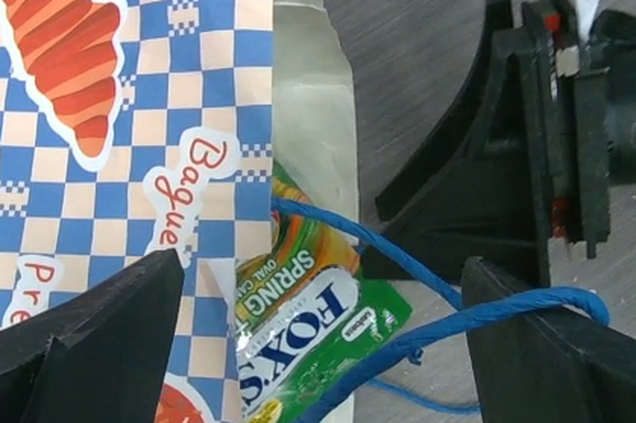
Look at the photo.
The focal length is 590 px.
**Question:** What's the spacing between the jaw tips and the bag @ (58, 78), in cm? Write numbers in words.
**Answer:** Eleven centimetres.

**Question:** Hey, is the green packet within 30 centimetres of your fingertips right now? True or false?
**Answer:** True.

